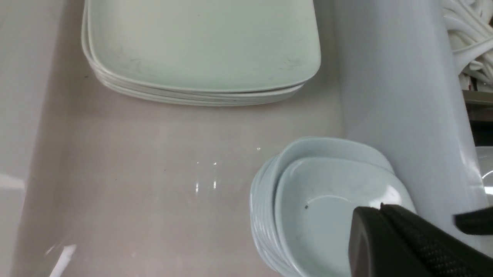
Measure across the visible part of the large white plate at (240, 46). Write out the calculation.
True size ≈ 22.1 cm
Edges: (90, 46), (319, 46)
Size in the image = 319 − 90 = 229 px
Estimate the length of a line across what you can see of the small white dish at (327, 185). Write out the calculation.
True size ≈ 11.4 cm
Edges: (285, 253), (375, 166)
Size in the image = √((375 − 285)² + (253 − 166)²) = 125 px
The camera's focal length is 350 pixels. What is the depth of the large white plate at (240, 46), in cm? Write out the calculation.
Distance from the camera = focal length × true size ÷ size in the image = 350 × 22.1 ÷ 229 = 33.8 cm
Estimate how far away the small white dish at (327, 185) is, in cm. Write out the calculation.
Distance from the camera = focal length × true size ÷ size in the image = 350 × 11.4 ÷ 125 = 31.9 cm
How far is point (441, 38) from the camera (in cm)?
30.8
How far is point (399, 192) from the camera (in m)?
0.31
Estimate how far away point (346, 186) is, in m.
0.33
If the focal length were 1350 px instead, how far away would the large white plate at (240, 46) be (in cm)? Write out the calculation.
Distance from the camera = focal length × true size ÷ size in the image = 1350 × 22.1 ÷ 229 = 130.3 cm
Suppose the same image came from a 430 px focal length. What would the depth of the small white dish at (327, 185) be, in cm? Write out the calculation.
Distance from the camera = focal length × true size ÷ size in the image = 430 × 11.4 ÷ 125 = 39.2 cm
